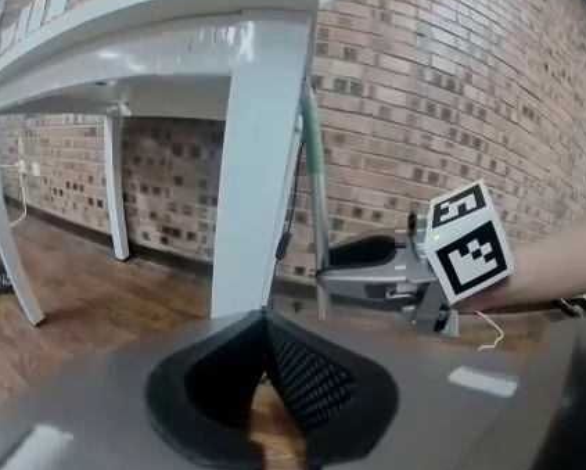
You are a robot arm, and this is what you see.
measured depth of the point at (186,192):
751 millimeters
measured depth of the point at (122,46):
101 millimeters
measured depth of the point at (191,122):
639 millimeters
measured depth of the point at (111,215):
723 millimeters
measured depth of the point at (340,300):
932 millimeters
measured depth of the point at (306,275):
892 millimeters
